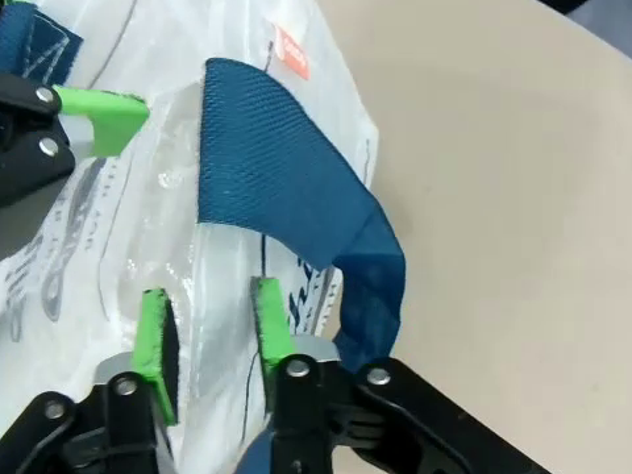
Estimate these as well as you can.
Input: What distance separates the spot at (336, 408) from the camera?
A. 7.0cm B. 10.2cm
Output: B.
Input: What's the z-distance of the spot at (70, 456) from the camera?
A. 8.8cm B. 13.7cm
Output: A.
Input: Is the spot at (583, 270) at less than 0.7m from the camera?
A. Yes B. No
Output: A.
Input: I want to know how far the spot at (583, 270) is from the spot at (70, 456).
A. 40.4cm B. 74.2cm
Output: A.
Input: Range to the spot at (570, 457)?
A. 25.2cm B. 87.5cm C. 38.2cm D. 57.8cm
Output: C.
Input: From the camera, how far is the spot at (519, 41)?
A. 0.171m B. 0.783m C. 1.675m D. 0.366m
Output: D.
